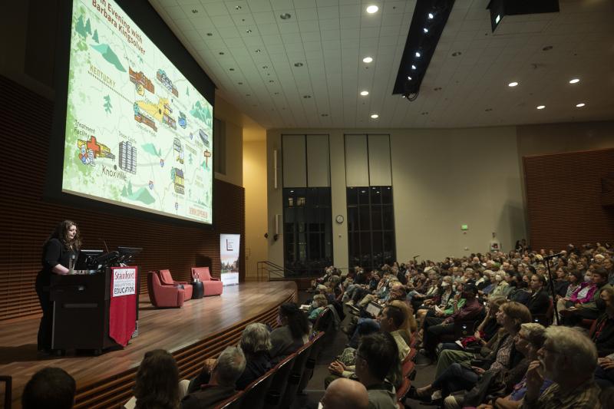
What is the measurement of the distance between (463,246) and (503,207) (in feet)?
7.11

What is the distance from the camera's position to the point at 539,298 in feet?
15.5

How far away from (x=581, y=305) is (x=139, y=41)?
6842mm

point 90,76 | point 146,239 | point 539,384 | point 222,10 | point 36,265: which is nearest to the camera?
point 539,384

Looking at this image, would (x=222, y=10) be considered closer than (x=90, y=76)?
No

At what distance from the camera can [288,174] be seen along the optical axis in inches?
636

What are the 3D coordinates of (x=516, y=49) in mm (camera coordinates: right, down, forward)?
(4964, -3666, 9797)

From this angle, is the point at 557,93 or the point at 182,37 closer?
the point at 182,37

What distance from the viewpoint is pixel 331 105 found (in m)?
13.7

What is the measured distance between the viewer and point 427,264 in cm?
1354

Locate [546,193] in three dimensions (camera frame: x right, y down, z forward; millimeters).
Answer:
(8539, -384, 14797)

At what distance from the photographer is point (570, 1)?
789 cm

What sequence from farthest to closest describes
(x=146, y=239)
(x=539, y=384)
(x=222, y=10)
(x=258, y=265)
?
(x=258, y=265) → (x=146, y=239) → (x=222, y=10) → (x=539, y=384)

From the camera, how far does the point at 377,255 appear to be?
16.0 metres

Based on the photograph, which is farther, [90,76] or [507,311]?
[90,76]

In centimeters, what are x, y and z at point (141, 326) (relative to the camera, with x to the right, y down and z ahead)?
(-209, 154, 524)

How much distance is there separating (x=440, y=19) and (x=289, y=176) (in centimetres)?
899

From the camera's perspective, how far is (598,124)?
15.7 metres

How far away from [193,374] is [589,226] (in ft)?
49.4

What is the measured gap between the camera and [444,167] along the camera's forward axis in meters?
16.4

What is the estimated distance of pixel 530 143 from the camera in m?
16.1

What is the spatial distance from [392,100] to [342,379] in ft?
42.0

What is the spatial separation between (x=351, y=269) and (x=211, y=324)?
10796mm
